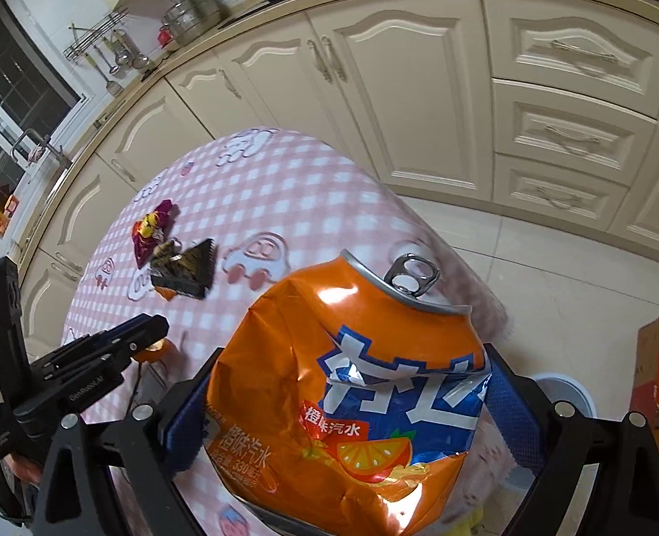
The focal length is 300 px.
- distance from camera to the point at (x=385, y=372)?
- 89 mm
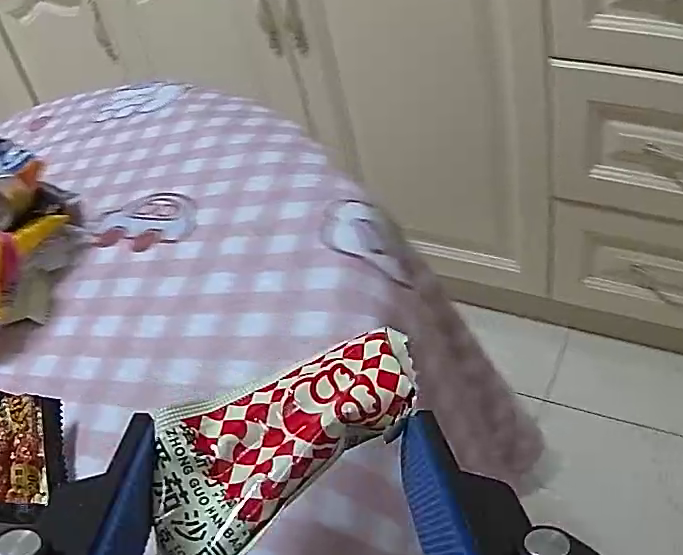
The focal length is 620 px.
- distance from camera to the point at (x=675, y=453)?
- 855 mm
